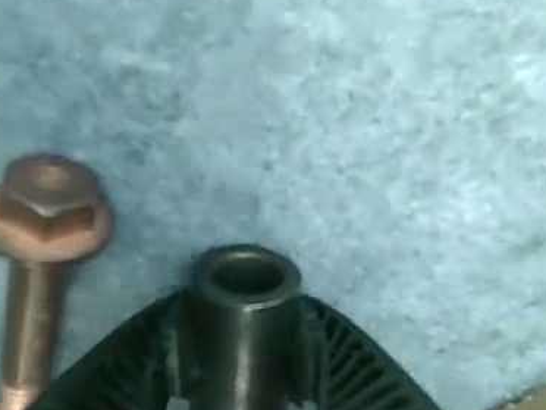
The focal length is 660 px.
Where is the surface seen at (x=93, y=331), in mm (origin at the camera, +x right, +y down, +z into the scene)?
(-34, 24, 127)

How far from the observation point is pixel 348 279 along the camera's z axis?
11.6 centimetres

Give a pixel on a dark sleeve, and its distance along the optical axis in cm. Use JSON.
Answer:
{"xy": [239, 375], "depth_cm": 10.6}

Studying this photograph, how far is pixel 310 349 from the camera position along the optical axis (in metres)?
0.110

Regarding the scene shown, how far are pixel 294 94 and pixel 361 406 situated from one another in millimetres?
47

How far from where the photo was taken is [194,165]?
10.7 centimetres

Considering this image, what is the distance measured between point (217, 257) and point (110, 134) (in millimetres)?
27

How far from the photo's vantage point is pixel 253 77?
0.098 m

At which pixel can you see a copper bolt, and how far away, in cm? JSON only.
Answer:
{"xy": [38, 257], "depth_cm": 9.9}

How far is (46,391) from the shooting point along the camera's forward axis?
0.094 metres

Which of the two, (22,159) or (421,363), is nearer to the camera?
(22,159)

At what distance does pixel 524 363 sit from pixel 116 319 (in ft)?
0.250

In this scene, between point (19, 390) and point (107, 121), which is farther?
point (19, 390)

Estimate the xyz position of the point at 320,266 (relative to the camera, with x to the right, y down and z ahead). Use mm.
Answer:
(8, 11, 115)

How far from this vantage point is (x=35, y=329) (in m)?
0.116

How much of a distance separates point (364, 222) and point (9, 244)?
0.055m

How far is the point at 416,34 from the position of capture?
93mm

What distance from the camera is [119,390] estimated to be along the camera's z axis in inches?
3.83
